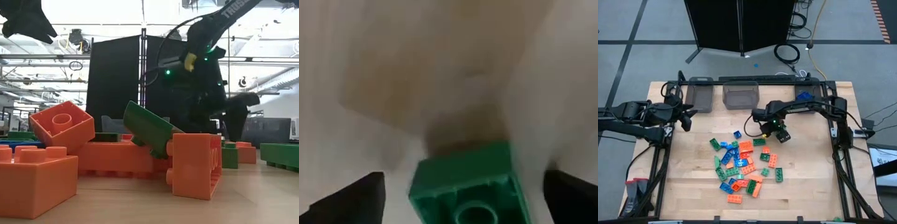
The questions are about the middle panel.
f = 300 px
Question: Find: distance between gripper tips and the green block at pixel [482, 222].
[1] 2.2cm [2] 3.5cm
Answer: [1]

